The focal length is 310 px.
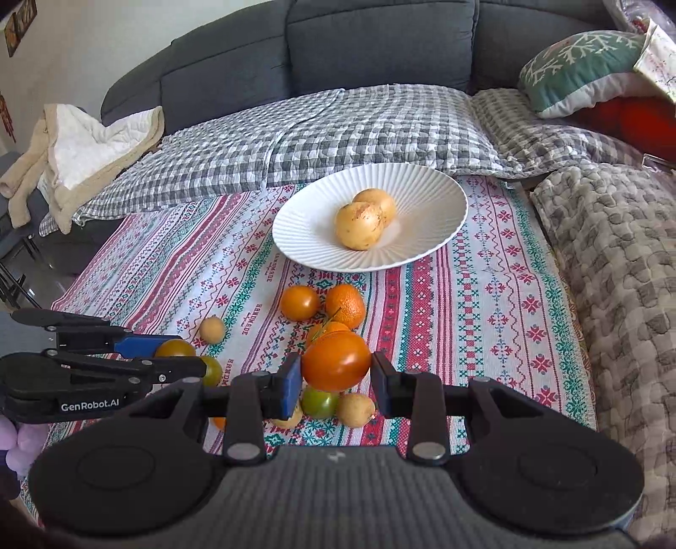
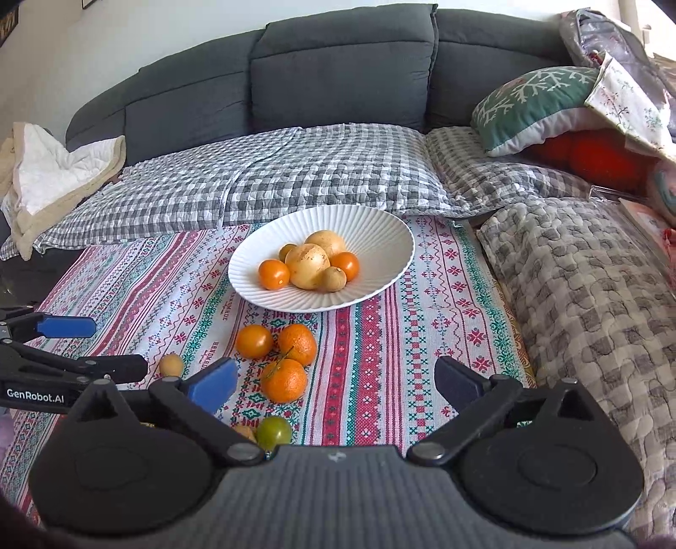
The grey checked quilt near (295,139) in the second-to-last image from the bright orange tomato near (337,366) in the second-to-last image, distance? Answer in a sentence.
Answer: The estimated distance from the bright orange tomato near (337,366) in the second-to-last image to the grey checked quilt near (295,139) in the second-to-last image is 468 mm.
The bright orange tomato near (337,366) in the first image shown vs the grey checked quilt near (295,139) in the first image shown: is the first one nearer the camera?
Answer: yep
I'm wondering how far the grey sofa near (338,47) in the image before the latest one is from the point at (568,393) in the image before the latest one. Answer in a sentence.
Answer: Going straight from the point at (568,393) in the image before the latest one to the grey sofa near (338,47) in the image before the latest one covers 970 mm.
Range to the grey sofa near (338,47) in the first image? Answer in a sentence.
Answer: Measured from the camera, the grey sofa near (338,47) in the first image is 726 mm away.
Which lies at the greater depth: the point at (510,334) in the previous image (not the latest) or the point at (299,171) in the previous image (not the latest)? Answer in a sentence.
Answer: Between the point at (510,334) in the previous image (not the latest) and the point at (299,171) in the previous image (not the latest), the more distant from the lens is the point at (299,171) in the previous image (not the latest).
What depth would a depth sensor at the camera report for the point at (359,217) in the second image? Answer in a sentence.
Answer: Relative to the camera, the point at (359,217) in the second image sits at a depth of 413 mm.
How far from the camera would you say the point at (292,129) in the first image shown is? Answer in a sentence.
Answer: Relative to the camera, the point at (292,129) in the first image shown sits at a depth of 539 mm.
